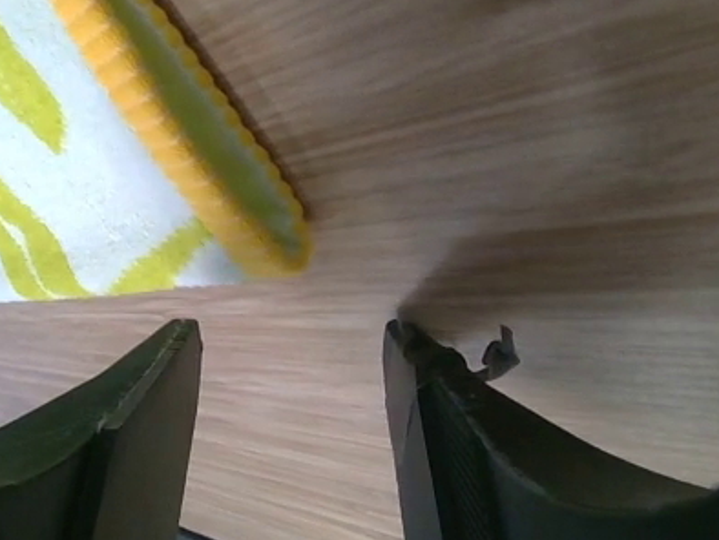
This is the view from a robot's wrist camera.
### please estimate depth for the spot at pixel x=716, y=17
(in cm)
From where the picture was taken, the spot at pixel x=716, y=17 is about 7.9cm away.

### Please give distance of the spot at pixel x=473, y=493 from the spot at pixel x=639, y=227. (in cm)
As the crow flies, the spot at pixel x=473, y=493 to the spot at pixel x=639, y=227 is 4.6cm.

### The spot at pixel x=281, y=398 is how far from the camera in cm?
The spot at pixel x=281, y=398 sits 20.6cm from the camera.

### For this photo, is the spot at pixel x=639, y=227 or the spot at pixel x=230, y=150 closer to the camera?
Comparing the spot at pixel x=639, y=227 with the spot at pixel x=230, y=150, the nearer to the camera is the spot at pixel x=639, y=227.

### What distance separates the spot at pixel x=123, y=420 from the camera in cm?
In camera coordinates, the spot at pixel x=123, y=420 has a depth of 8.9cm.

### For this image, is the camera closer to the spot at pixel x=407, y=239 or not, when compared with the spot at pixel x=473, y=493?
no

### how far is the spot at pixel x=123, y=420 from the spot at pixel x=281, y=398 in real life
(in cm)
The direct distance between the spot at pixel x=281, y=398 and the spot at pixel x=123, y=420 works out to 11.9cm.

